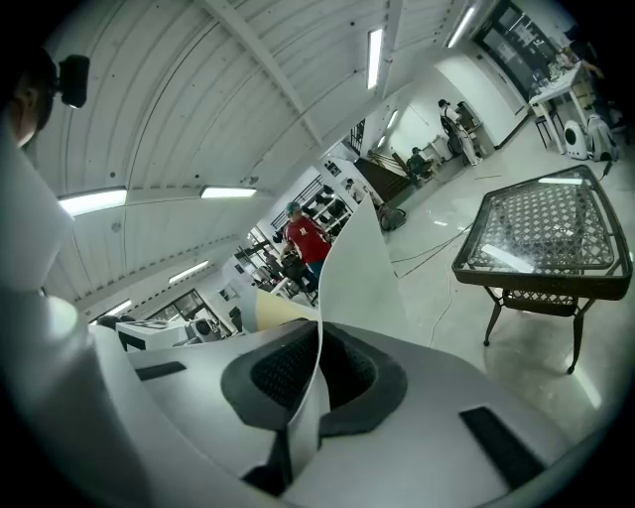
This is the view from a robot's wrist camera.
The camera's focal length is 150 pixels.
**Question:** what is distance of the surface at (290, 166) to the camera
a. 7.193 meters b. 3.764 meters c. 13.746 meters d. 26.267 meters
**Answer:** b.

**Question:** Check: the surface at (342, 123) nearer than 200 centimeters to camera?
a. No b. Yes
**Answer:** a.

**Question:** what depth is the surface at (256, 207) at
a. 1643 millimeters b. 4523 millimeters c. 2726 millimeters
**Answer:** b.

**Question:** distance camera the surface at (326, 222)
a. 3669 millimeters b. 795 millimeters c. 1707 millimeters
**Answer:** a.

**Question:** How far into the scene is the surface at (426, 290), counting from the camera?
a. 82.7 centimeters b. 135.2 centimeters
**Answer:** b.

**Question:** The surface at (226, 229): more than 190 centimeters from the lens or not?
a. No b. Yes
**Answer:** b.

